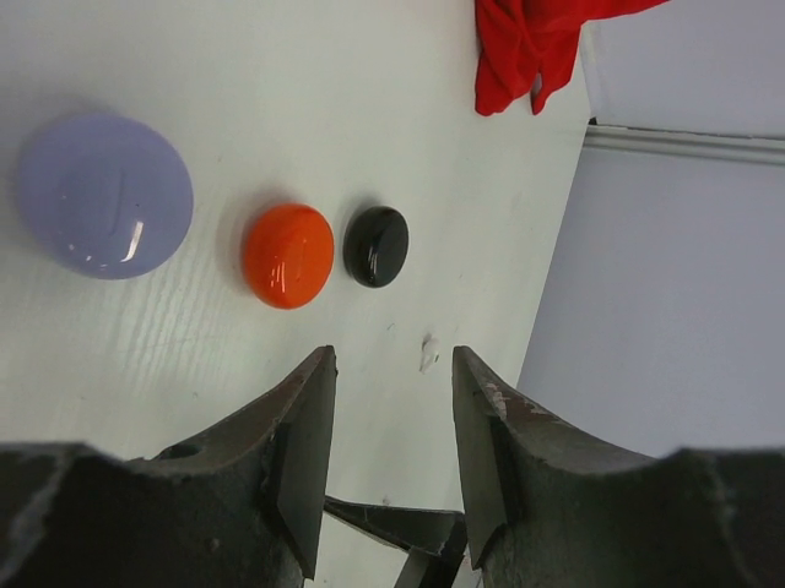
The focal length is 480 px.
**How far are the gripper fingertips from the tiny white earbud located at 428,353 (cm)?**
Approx. 26.6 cm.

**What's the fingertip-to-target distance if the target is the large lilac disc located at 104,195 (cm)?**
Approx. 9.5 cm.

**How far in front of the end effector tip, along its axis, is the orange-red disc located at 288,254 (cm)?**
Approx. 6.3 cm.

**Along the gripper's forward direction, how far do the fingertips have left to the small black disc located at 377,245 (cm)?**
Approx. 11.2 cm.

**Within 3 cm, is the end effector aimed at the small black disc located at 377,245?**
No.

